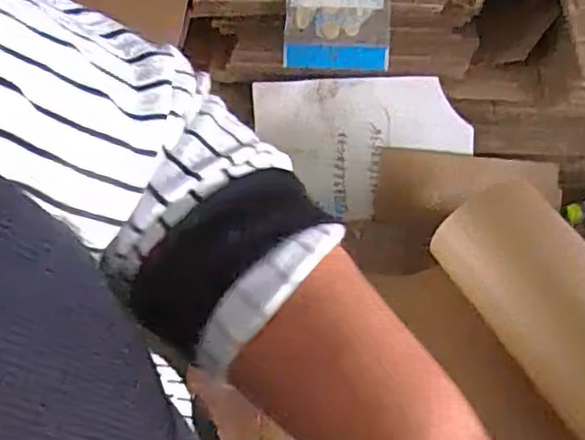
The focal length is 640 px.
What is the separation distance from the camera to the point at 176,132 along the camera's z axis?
0.905 feet

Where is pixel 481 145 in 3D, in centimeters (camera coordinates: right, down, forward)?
(27.9, -11.0, 92.2)

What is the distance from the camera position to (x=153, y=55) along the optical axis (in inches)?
10.82

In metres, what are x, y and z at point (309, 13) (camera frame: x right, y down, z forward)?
(0.023, -0.270, 0.814)

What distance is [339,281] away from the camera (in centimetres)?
26.2

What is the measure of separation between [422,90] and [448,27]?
96 mm

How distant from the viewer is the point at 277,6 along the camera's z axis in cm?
82.8

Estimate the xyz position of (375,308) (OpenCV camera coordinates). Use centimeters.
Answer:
(3.4, 3.5, 25.8)

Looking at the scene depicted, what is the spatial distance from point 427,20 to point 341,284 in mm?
694

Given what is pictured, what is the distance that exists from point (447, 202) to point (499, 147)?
0.11 m

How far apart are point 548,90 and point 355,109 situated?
0.27 metres

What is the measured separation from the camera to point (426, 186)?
94.6 centimetres

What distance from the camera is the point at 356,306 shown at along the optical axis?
0.26 metres

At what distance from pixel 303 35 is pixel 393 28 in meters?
0.13

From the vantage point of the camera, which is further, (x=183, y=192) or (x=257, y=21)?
(x=257, y=21)

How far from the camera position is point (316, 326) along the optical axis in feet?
0.81

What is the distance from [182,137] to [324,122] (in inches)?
25.96

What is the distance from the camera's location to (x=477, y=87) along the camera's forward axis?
0.90 metres

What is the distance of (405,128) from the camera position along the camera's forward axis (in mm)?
911
